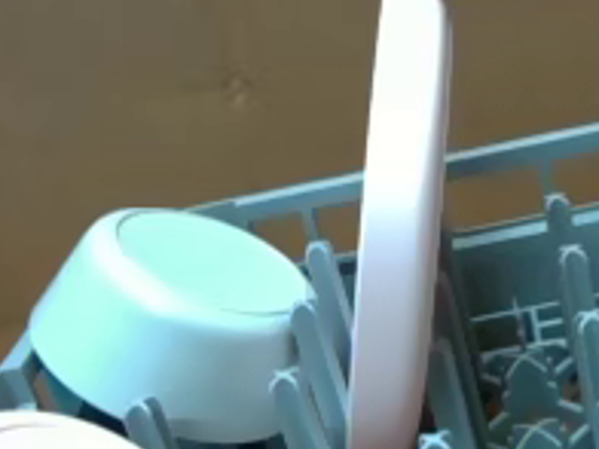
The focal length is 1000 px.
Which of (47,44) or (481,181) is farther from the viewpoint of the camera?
(47,44)

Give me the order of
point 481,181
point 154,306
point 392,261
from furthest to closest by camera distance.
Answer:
point 481,181 > point 154,306 > point 392,261

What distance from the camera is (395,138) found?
299 millimetres

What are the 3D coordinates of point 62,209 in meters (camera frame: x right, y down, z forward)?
(-0.148, -0.009, 0.670)

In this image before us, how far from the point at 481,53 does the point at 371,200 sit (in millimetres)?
312

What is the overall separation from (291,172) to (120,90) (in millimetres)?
113

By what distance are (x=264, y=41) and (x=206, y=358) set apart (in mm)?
273

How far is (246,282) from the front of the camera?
0.410 metres

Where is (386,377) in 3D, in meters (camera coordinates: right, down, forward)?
(0.027, 0.046, 0.295)

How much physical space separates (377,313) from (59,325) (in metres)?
0.154

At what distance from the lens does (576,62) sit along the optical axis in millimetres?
570

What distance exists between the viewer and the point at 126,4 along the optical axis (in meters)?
0.606

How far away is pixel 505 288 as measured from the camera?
1.584 ft

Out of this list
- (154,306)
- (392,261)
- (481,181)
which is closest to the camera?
(392,261)

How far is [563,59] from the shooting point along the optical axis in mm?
571

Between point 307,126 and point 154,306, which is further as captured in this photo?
point 307,126

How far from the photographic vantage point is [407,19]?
1.059ft

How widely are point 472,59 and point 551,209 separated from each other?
0.155 meters

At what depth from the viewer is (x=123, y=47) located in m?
0.617

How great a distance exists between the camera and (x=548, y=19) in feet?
1.848

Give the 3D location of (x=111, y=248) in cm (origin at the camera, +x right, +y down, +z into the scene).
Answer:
(-7.0, 1.0, 40.0)

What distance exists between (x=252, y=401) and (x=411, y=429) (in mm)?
100

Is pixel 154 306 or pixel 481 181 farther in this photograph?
pixel 481 181
